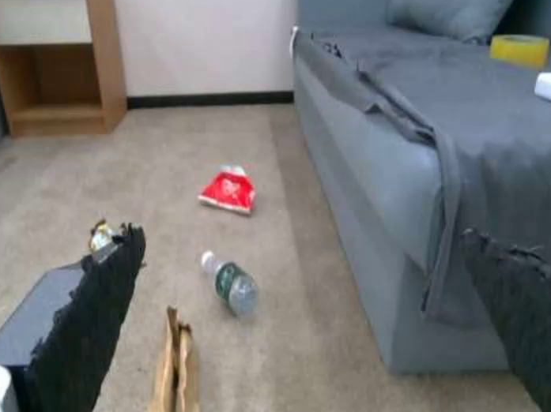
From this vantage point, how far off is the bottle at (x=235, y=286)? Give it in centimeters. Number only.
71.9
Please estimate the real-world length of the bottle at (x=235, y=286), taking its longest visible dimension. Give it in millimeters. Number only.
155
